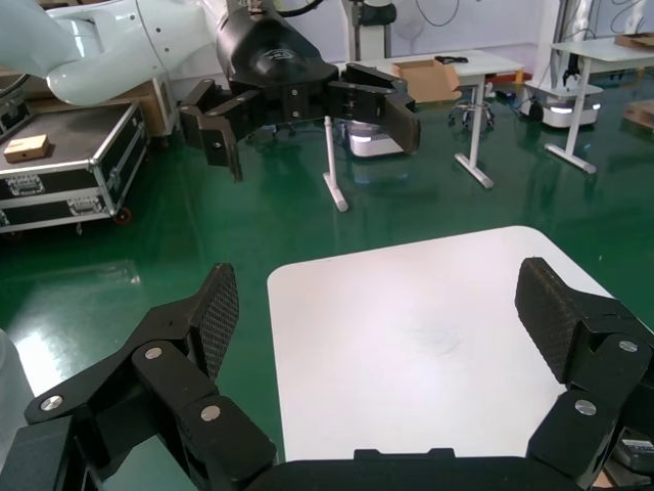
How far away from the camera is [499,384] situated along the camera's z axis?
1.994ft

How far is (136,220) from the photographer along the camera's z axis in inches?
101.29

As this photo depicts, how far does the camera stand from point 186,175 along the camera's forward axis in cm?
303.8

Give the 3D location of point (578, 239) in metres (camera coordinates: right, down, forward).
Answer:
(1.205, -0.027, 2.067)

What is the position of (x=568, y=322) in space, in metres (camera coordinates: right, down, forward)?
(0.063, 0.020, 0.113)

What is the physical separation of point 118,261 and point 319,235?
0.994 m

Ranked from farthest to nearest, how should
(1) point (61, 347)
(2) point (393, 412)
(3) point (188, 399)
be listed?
1. (1) point (61, 347)
2. (2) point (393, 412)
3. (3) point (188, 399)

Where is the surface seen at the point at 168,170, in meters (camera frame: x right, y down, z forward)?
(-1.098, -0.521, 3.148)

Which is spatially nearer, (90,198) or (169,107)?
(90,198)

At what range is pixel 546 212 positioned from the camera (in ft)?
7.560

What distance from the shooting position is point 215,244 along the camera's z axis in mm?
2294

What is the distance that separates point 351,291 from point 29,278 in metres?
1.984

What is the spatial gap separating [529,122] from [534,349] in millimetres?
3267

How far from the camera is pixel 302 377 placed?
0.640 metres

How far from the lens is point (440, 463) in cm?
6.6

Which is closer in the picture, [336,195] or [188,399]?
[188,399]

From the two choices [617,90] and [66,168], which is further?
[617,90]

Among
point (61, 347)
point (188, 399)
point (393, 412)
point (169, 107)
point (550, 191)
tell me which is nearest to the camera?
point (188, 399)

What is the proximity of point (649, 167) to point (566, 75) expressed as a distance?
1026 millimetres

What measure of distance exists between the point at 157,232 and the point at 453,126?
7.664 feet

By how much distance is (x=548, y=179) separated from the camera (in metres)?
2.617

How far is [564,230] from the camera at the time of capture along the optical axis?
2.143 metres

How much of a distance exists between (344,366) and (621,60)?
100.61 inches
